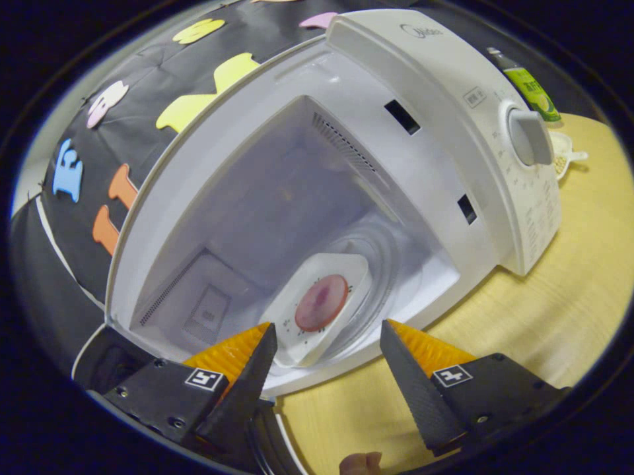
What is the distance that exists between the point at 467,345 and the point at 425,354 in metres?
0.094

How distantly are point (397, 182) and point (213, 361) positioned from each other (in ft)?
0.494

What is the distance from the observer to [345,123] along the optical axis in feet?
0.321

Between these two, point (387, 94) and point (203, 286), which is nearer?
point (387, 94)

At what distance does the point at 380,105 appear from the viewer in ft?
0.303

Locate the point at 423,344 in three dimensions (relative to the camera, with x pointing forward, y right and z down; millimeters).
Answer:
(97, 61, 69)

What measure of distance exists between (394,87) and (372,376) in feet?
0.905

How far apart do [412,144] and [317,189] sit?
0.309m

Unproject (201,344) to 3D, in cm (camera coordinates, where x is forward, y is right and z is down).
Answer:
(23.6, -16.8, 17.3)

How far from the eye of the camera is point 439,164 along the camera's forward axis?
10.9 centimetres

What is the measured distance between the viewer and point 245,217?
393 millimetres

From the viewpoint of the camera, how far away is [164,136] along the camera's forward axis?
0.405 m

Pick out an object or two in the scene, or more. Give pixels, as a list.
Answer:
- control dial [528, 134]
- white plate [317, 310]
- microwave oven [358, 165]
- green bottle [526, 86]
- glass turntable [390, 263]

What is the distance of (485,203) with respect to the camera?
11.1 centimetres

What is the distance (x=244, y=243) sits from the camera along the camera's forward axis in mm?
411

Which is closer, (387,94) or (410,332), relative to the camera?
(387,94)

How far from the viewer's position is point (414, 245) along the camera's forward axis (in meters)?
0.220

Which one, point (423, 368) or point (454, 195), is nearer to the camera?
point (423, 368)
